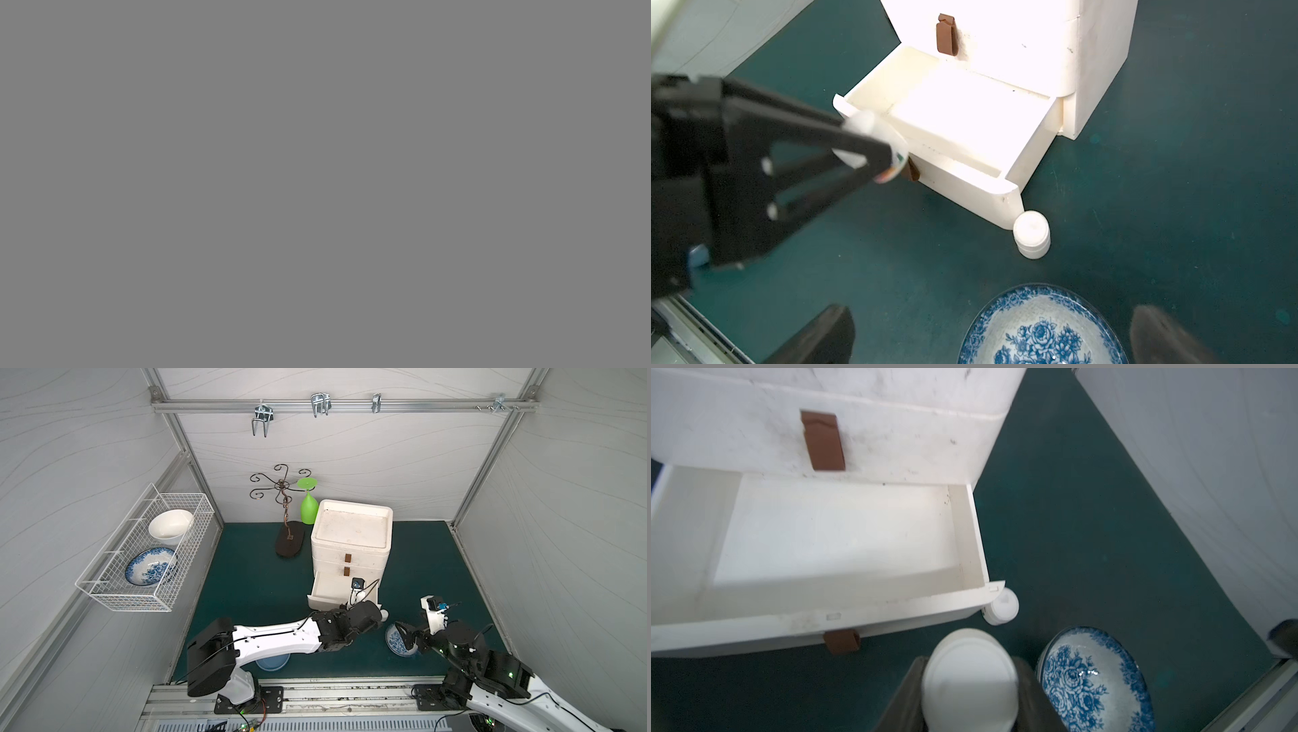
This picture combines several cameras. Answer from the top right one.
Query: How much must you move, and which ways, to put your fingers on the blue-and-white bowl located at x=1042, y=363?
Result: Right 4.7 centimeters / down 14.9 centimeters / forward 7.7 centimeters.
